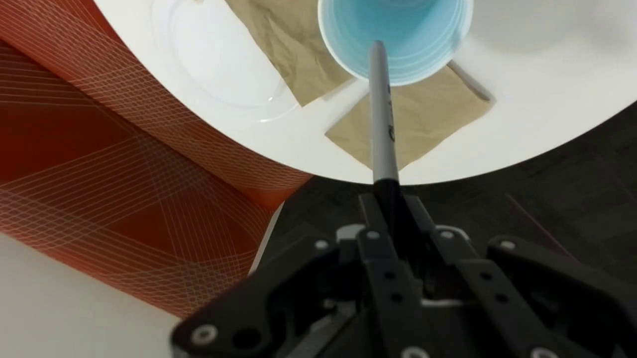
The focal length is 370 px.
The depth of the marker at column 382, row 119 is 0.183 meters.
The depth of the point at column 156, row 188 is 0.904 meters.
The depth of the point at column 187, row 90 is 0.455 meters.
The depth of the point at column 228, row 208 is 0.997 meters.
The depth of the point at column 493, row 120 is 0.396 meters.
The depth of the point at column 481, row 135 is 0.412 meters.
